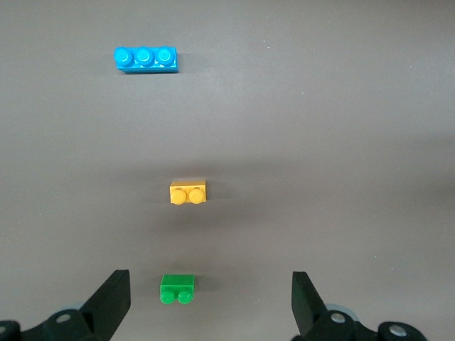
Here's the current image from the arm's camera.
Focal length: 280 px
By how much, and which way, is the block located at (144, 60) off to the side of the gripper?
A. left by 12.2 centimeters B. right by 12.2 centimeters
A. left by 12.2 centimeters
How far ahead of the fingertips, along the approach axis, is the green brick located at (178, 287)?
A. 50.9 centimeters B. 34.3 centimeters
B. 34.3 centimeters
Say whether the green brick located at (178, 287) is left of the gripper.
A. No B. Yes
B. Yes
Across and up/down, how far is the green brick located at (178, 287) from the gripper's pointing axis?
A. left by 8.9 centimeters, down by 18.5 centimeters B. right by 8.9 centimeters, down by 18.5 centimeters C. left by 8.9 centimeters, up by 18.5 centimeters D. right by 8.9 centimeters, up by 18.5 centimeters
A. left by 8.9 centimeters, down by 18.5 centimeters
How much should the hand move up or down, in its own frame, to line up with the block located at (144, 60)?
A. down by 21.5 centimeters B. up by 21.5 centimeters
B. up by 21.5 centimeters
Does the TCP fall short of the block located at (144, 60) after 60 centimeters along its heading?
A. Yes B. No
B. No
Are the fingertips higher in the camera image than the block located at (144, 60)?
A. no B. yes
A. no
